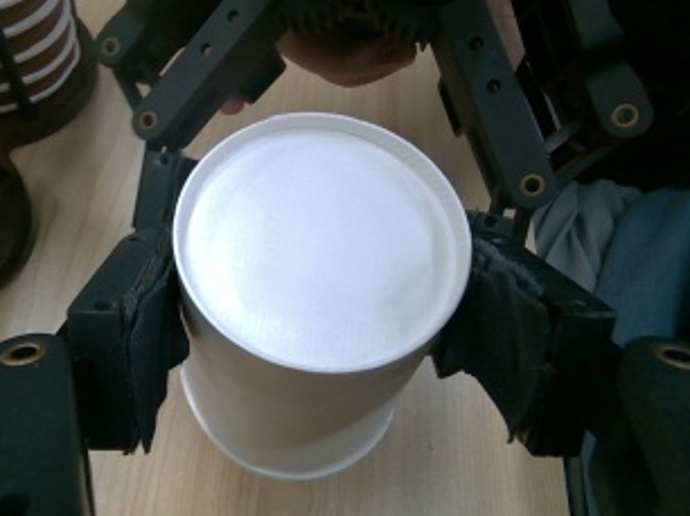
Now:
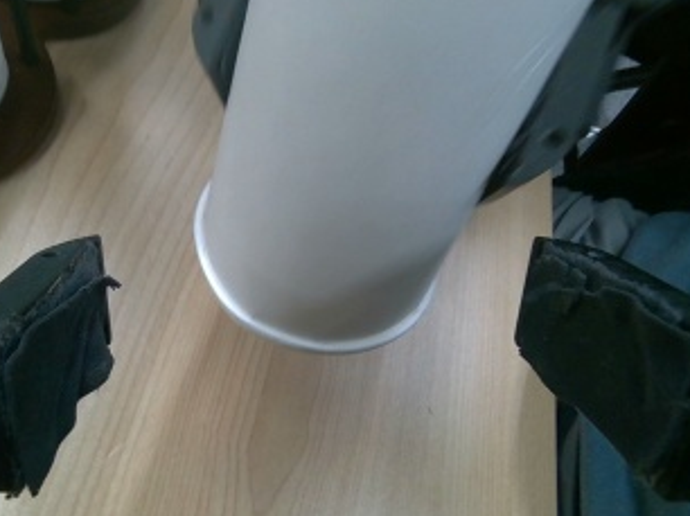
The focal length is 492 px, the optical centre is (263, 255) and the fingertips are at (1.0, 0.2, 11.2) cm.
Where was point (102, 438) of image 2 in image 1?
out of view
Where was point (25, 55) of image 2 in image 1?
out of view
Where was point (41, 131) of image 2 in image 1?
[19, 243]
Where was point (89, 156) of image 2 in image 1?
[69, 253]
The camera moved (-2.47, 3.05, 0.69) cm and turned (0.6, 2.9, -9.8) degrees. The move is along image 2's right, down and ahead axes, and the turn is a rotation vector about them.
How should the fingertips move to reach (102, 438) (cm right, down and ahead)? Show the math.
Same point in image 1: out of view, so can't triangulate
Estimated depth ≈ 17.5 cm
Right of the camera = (x - centre x) · depth / focal length = (102 - 263) · 17.5 / 492 = -5.7 cm
Down from the camera = (y - centre y) · depth / focal length = (438 - 255) · 17.5 / 492 = 6.5 cm
Offset = (right, down, depth) - fingertips = (-5.7, 6.5, 17.5) - (1.0, 0.2, 11.2) = (-6.7, 6.3, 6.3) cm
Is that point where the fingertips would close? no
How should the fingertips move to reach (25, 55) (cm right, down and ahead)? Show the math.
Same point in image 1: out of view, so can't triangulate
Estimated depth ≈ 21.4 cm
Right of the camera ≈ -10.5 cm
Down from the camera ≈ -8.8 cm
Offset = (right, down, depth) - fingertips = (-10.5, -8.8, 21.4) - (1.0, 0.2, 11.2) = (-11.5, -9.0, 10.2) cm
Is that point where the fingertips would close? no
